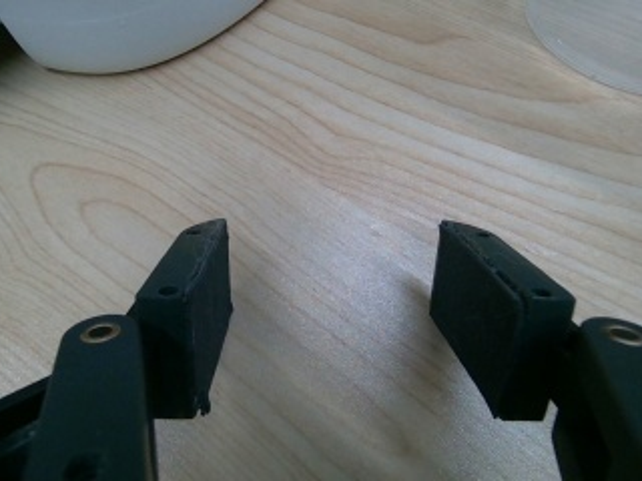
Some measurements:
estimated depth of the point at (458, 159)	13.4 cm
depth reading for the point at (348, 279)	11.3 cm
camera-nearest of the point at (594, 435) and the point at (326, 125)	the point at (594, 435)
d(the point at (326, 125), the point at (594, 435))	10.5 cm
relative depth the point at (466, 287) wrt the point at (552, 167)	-5.1 cm
